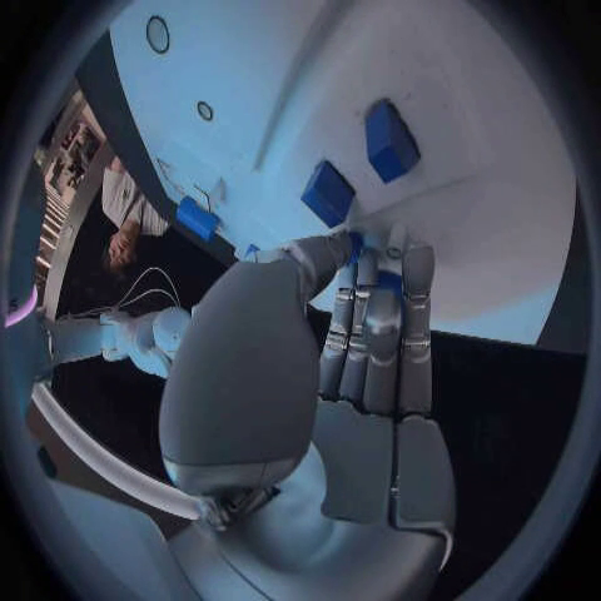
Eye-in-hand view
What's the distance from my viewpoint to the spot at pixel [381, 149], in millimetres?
40
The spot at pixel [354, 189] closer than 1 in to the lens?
No.
